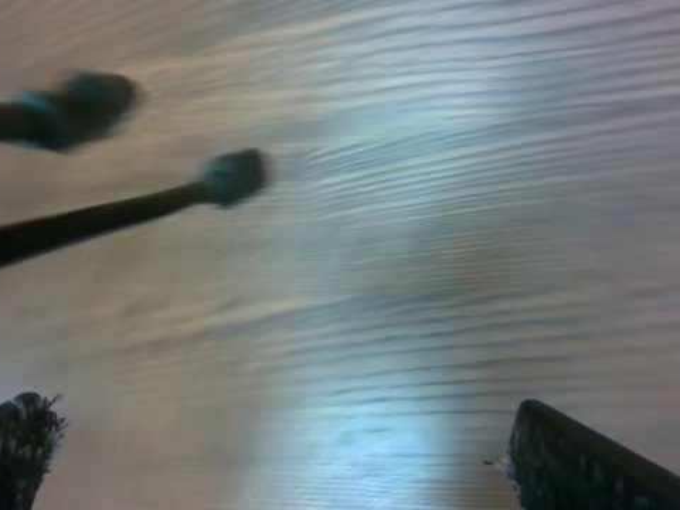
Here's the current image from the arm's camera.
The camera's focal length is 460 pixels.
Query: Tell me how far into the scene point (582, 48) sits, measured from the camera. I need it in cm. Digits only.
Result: 24.3
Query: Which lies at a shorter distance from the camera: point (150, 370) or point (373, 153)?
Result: point (373, 153)
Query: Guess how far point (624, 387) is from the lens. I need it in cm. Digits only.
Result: 26.4
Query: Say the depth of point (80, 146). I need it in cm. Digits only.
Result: 30.1
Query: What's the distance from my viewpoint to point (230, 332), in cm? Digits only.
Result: 30.2
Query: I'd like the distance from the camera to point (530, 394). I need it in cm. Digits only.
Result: 27.4
